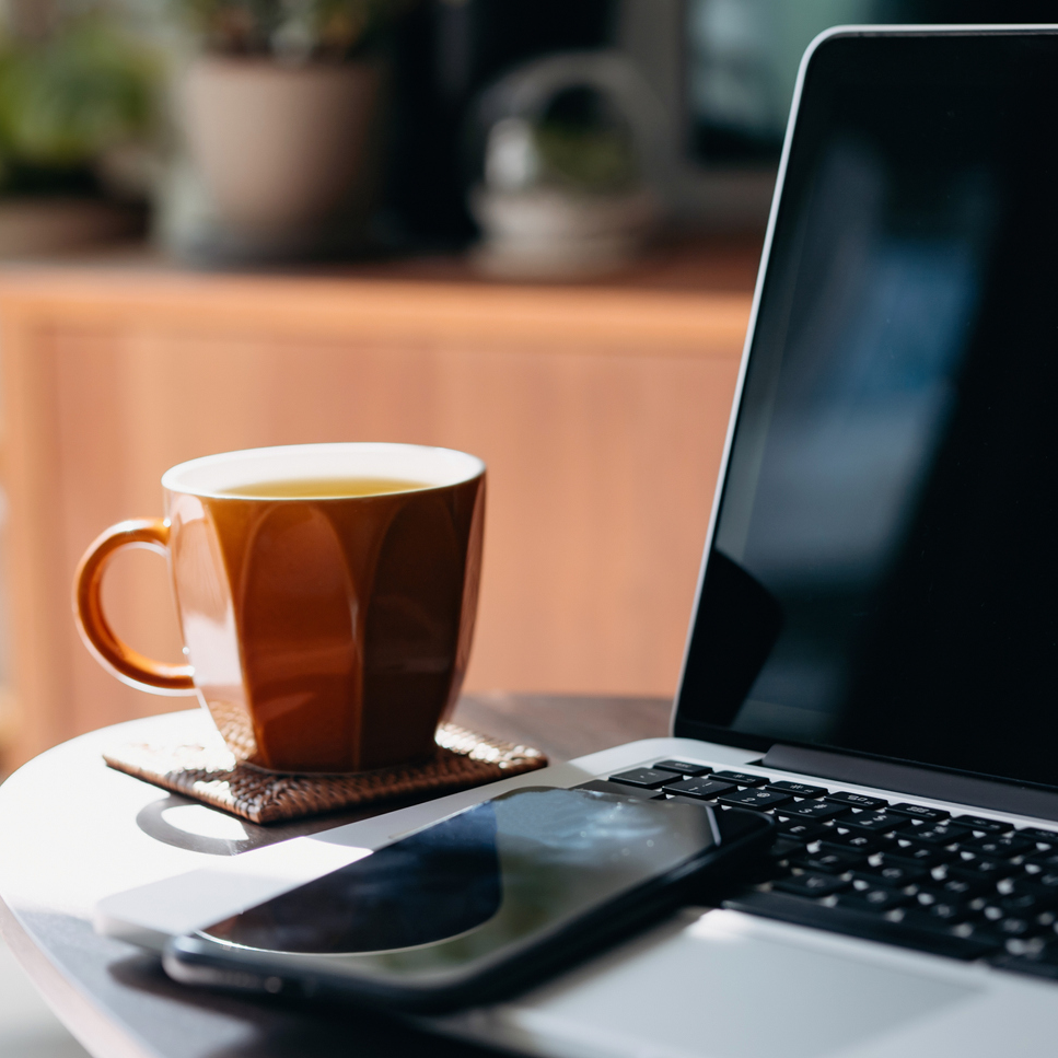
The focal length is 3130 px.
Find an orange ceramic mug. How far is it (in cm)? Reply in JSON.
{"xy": [313, 595], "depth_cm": 90.9}
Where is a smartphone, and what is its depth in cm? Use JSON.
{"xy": [480, 902], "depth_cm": 81.5}
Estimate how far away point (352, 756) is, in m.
0.922
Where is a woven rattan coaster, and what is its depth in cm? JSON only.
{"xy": [317, 792], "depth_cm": 90.8}
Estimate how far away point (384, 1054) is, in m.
0.794
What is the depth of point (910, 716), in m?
0.908
